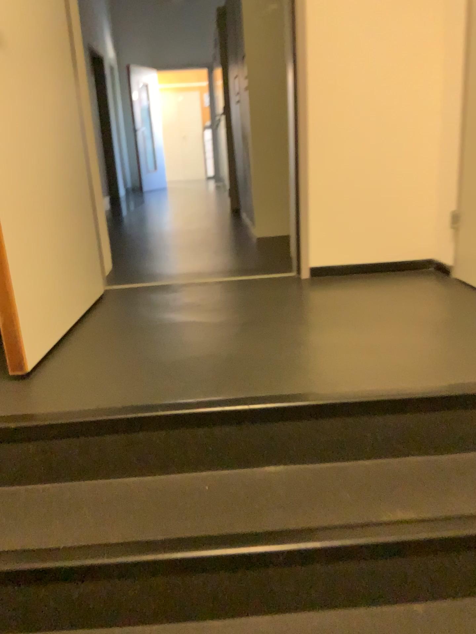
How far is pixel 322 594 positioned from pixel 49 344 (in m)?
1.04

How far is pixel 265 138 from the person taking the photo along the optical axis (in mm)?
3721

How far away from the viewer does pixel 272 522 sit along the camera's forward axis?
43.9 inches

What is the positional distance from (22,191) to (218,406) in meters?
0.80

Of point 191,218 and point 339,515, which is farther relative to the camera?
point 191,218

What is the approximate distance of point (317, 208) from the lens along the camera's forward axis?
7.70 feet

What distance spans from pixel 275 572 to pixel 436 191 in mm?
1821

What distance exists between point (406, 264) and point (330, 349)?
3.64 ft

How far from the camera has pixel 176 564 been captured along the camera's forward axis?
42.3 inches

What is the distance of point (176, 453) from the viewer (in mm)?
1280

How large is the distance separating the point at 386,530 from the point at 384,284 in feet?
4.33

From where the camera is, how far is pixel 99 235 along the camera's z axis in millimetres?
2359

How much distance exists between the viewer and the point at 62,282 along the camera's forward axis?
176cm

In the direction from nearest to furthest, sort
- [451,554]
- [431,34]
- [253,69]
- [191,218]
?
[451,554], [431,34], [253,69], [191,218]

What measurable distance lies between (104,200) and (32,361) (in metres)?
1.47

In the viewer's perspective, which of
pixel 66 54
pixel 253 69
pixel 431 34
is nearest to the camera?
pixel 66 54

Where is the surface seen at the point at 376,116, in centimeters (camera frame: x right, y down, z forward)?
(59, -82, 225)

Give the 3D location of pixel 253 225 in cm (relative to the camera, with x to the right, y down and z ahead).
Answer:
(12, -63, 395)

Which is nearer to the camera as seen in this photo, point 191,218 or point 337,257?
point 337,257

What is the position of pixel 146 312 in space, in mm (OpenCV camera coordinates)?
(-346, 8, 2029)

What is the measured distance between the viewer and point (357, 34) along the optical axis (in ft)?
7.05

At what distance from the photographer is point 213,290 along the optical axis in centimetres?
230
